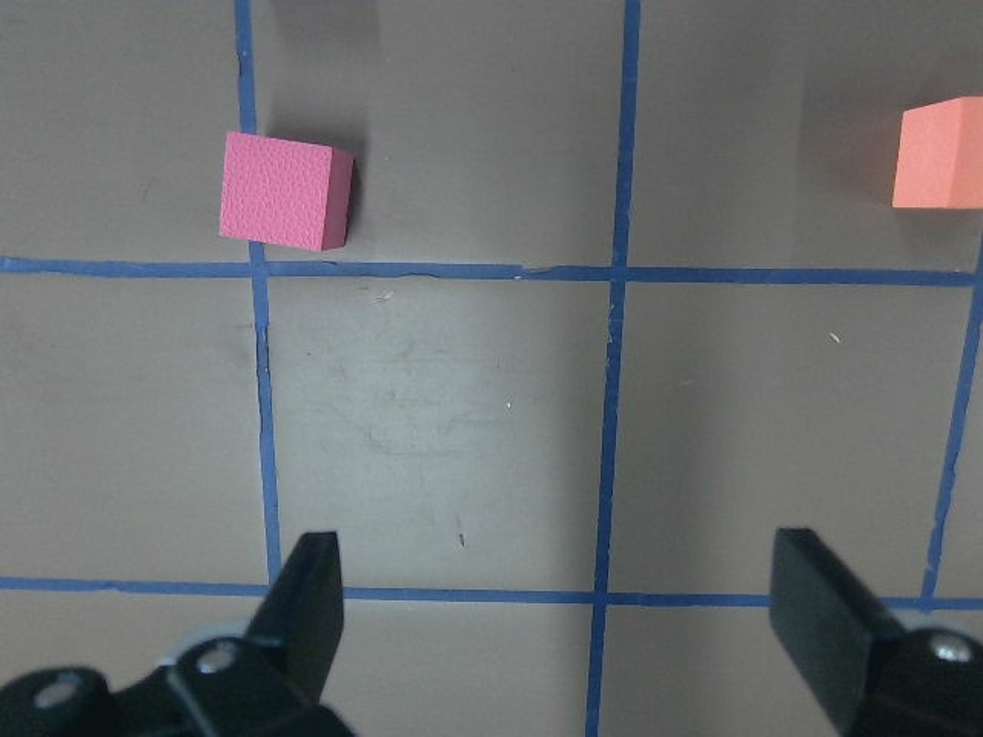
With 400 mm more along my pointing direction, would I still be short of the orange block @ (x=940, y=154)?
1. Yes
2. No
2. No
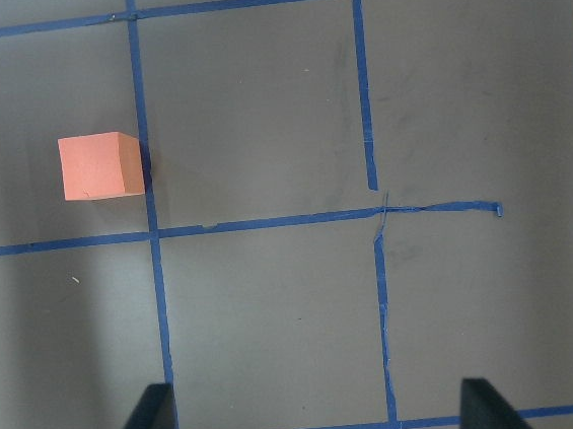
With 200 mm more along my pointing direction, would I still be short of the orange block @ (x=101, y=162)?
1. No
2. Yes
2. Yes
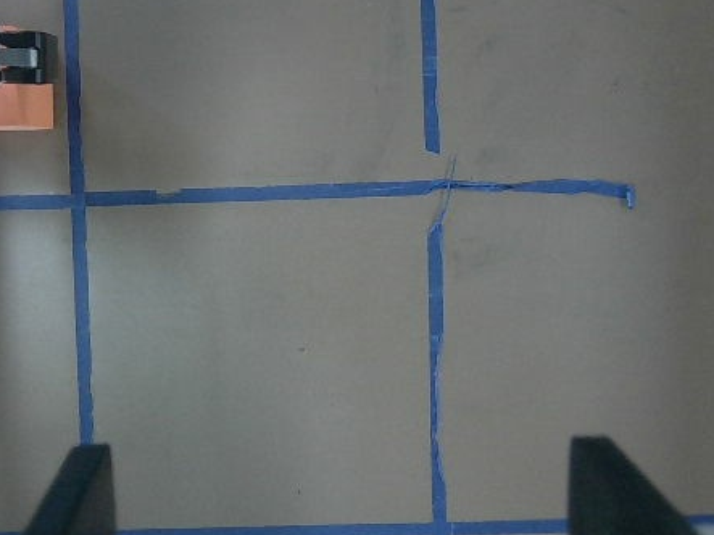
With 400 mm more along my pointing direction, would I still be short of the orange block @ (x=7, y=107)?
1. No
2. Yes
1. No
